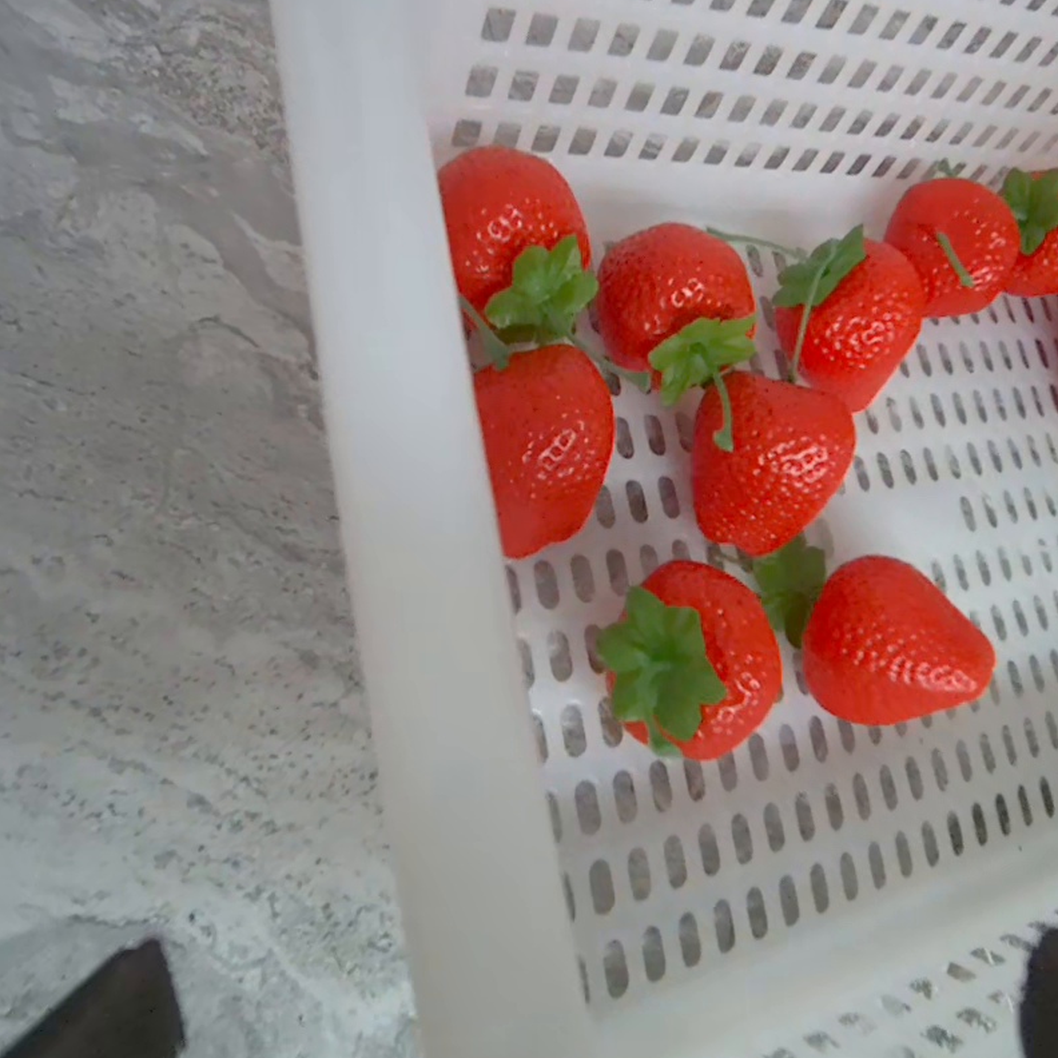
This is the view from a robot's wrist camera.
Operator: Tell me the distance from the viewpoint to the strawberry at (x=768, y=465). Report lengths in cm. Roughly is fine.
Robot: 20 cm
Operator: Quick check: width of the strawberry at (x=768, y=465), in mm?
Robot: 36 mm
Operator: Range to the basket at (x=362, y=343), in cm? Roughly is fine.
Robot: 10 cm
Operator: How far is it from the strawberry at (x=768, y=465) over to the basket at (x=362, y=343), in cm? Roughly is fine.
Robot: 12 cm
